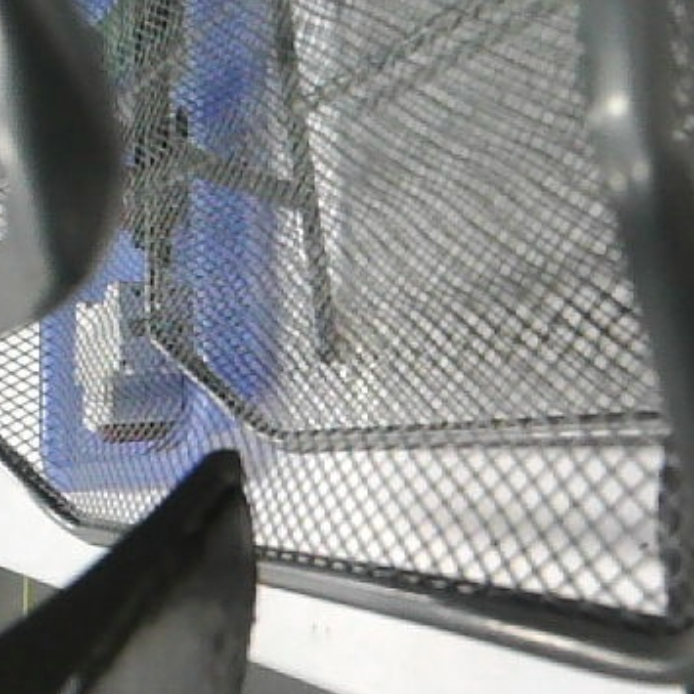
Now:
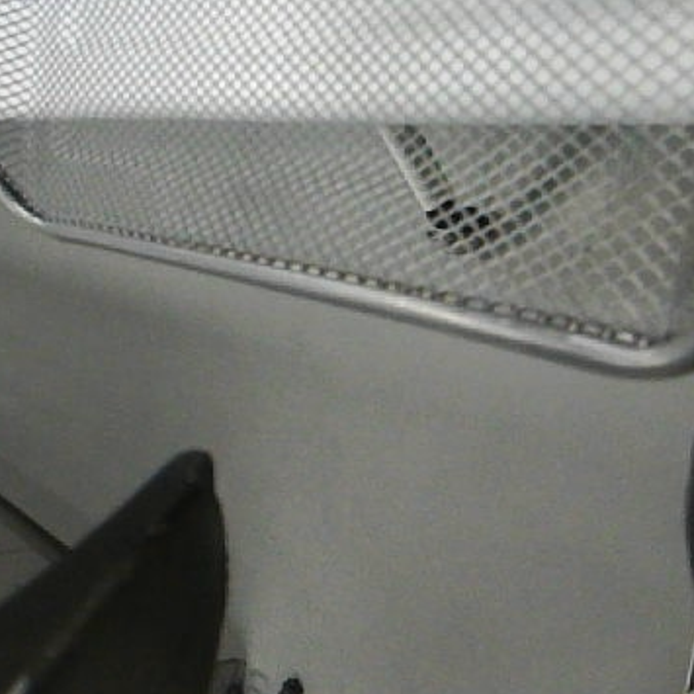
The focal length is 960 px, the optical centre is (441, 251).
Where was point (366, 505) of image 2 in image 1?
out of view
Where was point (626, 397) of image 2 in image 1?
out of view
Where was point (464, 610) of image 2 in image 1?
out of view
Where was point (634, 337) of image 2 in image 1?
moved
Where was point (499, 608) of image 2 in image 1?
out of view
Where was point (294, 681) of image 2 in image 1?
out of view
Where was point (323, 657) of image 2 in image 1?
out of view
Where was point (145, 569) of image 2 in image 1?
on the gripper
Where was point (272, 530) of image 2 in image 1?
out of view
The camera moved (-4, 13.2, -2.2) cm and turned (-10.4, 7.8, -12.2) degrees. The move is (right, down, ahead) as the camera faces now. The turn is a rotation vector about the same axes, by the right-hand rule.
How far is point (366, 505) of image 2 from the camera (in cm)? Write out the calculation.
In image 1: out of view, so can't triangulate
Depth ≈ 144.1 cm
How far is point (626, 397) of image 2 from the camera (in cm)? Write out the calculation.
In image 1: out of view, so can't triangulate
Depth ≈ 115.1 cm
